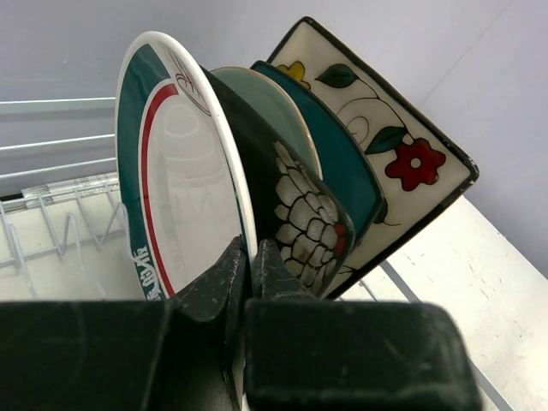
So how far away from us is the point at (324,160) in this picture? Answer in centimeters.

Roughly 24.9 cm from the viewpoint.

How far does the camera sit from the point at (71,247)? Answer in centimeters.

About 30.2 cm.

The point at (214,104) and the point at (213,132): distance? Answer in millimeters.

My estimate is 35 mm.

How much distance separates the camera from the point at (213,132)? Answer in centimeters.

Looks like 17.3 cm.

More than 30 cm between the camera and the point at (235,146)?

No.

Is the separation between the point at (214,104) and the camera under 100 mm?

No.

